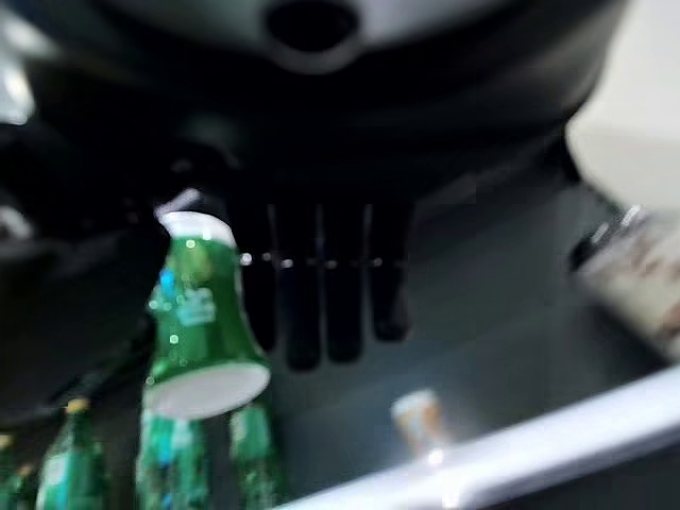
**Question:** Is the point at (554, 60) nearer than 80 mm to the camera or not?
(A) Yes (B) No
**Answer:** A

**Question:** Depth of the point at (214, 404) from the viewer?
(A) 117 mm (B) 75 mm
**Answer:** A

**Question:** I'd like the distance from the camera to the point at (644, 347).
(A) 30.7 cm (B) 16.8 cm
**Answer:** A

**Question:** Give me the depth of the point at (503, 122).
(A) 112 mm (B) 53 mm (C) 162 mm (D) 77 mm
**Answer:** B

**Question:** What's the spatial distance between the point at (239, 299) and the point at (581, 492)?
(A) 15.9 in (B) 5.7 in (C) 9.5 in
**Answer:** B

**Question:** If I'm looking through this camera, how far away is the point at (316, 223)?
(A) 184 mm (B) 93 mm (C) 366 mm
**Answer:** B

